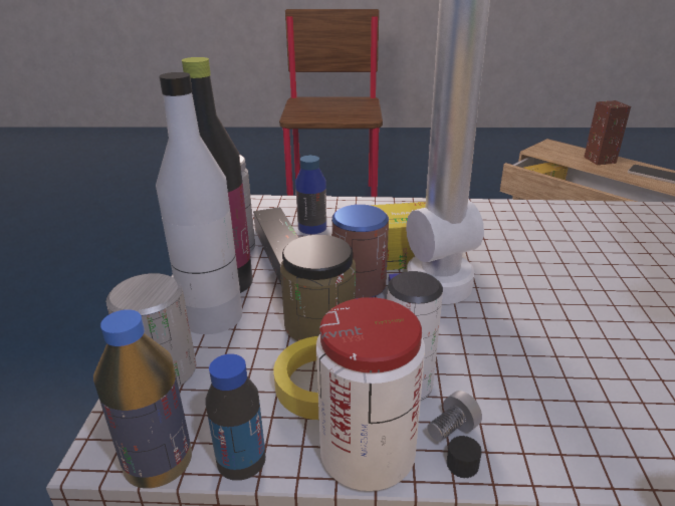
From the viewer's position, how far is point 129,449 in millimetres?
462

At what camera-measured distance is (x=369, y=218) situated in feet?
2.28

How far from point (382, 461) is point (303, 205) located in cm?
49.1

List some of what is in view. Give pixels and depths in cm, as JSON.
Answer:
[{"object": "jar", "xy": [369, 392], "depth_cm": 41.5}, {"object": "bottle", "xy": [142, 403], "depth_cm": 43.8}]

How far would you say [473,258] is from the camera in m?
0.82

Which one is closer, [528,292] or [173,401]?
[173,401]

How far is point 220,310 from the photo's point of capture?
0.66 meters

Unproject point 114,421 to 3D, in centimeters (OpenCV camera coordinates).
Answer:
(-18.2, 13.7, 44.8)

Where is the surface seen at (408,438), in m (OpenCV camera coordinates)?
(0.060, 0.157, 0.460)

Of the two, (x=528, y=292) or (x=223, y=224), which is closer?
(x=223, y=224)

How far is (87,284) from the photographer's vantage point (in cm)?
207.8

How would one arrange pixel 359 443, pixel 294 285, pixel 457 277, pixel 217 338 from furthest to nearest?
1. pixel 457 277
2. pixel 217 338
3. pixel 294 285
4. pixel 359 443

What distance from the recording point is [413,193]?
2769 mm

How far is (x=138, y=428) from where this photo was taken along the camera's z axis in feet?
1.47

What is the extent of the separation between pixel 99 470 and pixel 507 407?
0.40 m

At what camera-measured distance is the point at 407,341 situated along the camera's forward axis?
0.42 meters

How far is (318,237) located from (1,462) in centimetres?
122.3

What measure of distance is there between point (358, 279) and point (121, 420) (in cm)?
34.9
